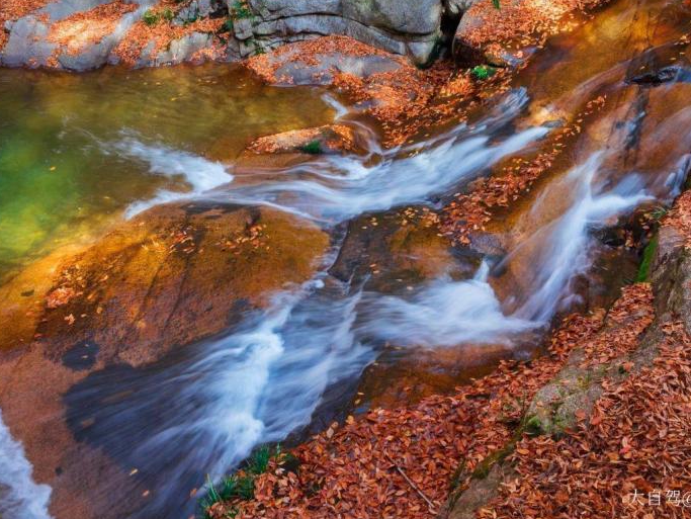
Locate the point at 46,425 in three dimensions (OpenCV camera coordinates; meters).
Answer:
(-3.59, 1.99, 5.92)

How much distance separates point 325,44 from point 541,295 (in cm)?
1087

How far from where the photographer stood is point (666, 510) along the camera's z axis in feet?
10.2

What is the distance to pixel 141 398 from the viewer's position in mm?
6146

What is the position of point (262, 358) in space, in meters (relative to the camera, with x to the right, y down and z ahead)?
(-1.10, 1.32, 6.53)

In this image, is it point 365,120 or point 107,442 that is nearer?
point 107,442

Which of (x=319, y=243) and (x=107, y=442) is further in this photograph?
(x=319, y=243)

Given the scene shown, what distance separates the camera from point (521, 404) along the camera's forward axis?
4.80m

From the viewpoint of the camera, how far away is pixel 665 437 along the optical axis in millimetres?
3500

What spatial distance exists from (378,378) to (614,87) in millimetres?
7078

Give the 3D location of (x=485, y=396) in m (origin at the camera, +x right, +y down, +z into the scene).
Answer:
(1.52, 1.48, 5.34)

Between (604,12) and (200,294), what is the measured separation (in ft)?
34.0

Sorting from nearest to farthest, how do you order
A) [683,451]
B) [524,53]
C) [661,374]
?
1. [683,451]
2. [661,374]
3. [524,53]

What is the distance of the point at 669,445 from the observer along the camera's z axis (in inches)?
136

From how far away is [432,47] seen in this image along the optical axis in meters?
14.0

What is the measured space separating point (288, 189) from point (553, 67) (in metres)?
5.99

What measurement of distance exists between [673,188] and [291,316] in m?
5.95

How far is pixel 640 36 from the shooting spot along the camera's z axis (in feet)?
31.4

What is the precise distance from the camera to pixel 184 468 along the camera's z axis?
5.39 metres

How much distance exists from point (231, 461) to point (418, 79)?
11.2 m

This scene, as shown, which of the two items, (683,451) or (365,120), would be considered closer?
(683,451)

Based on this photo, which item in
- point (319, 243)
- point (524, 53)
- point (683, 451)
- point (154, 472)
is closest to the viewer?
point (683, 451)

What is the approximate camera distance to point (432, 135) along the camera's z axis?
35.5 feet
